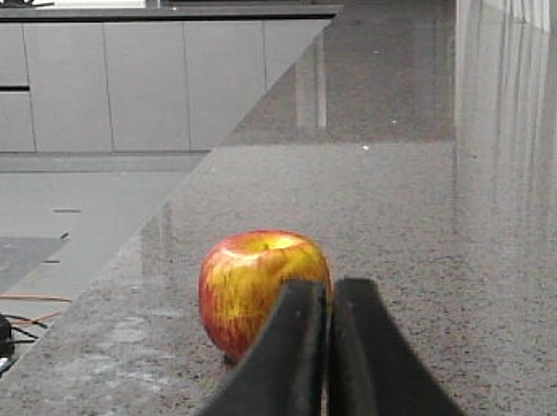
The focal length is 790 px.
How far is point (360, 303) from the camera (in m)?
0.113
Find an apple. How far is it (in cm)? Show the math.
Location: (249, 287)
Opposite edges: (202, 322), (307, 238)
Size in pixels = sqrt((307 - 202)^2 + (322 - 238)^2) = 134 px
Real size ≈ 7.1 cm
Distance from the camera = focal length * real size / size in pixels = 790 * 7.1 / 134 = 41.9 cm
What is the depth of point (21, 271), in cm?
285.6
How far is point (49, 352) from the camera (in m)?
0.454
